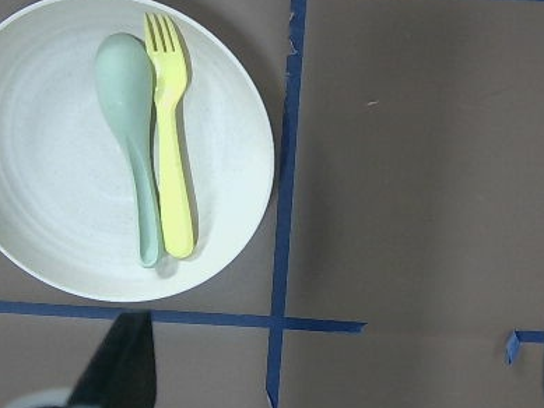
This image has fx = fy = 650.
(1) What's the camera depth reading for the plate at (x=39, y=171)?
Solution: 434mm, roughly.
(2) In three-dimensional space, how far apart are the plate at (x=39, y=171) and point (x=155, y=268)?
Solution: Close to 99mm.
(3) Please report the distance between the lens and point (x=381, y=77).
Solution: Roughly 403mm from the viewpoint.
